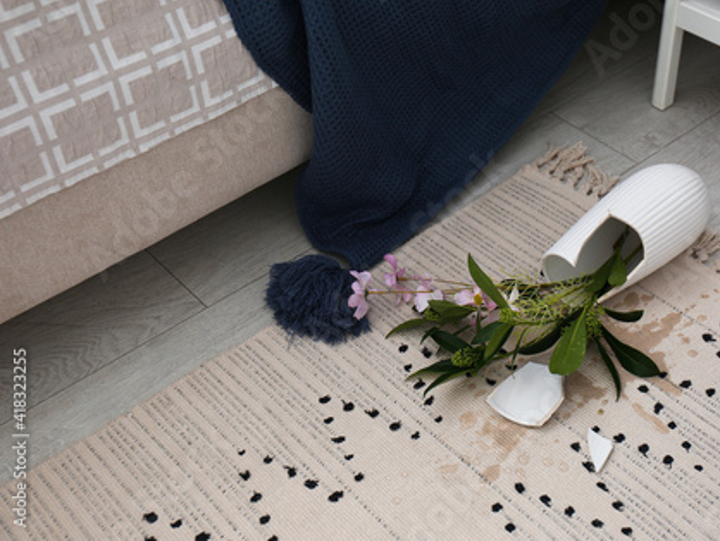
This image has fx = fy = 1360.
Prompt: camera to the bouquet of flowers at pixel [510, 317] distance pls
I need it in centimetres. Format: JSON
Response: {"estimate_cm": 153.8}

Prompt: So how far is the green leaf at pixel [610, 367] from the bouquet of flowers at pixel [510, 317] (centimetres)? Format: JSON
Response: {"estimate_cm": 12.7}

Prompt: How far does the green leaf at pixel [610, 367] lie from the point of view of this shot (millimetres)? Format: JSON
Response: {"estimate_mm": 1542}

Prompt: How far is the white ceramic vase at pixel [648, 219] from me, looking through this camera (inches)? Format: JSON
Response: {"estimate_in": 62.3}

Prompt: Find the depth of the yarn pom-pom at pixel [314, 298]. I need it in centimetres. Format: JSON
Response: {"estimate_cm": 164.0}

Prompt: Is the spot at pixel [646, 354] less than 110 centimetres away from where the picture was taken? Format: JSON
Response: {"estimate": false}

